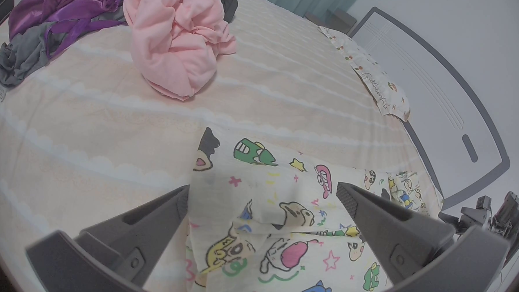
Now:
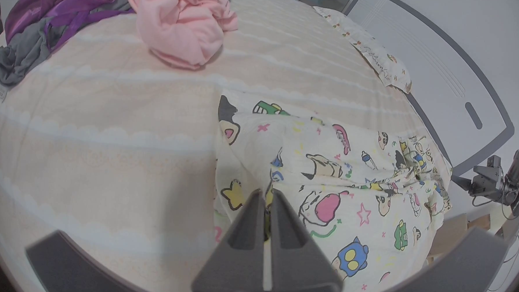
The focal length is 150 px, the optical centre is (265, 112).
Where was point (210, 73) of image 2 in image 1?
[197, 106]
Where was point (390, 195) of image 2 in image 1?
[364, 241]
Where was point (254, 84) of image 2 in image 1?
[241, 119]
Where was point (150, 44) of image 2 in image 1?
[141, 71]
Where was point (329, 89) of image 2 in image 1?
[321, 123]
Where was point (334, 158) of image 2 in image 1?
[311, 204]
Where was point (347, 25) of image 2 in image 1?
[351, 48]
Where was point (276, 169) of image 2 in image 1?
[245, 223]
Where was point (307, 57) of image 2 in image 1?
[303, 85]
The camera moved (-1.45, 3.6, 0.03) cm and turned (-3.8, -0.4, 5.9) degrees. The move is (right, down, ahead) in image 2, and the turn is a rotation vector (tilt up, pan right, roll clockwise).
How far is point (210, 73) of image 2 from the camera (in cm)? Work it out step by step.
In image 1: (197, 106)
Lens distortion: small
With the camera's turn undone = (197, 106) rotated by (3.8, 0.4, -5.9) degrees = (197, 103)
Parallax in y = 103 − 73 = 30 px
Pixels from centre = 103 − 112 = -9 px
Depth = (focal length × move down − pixels from centre × move ahead) / parallax = (150 × 3.6 − (-9) × 0.03) / 30 = (540 − (-0.27)) / 30 = 540.27 / 30 = 18.0 cm
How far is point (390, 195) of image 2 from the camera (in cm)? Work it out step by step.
In image 1: (364, 241)
Lens distortion: too large to triangulate
Estimated depth ≈ 14.1 cm
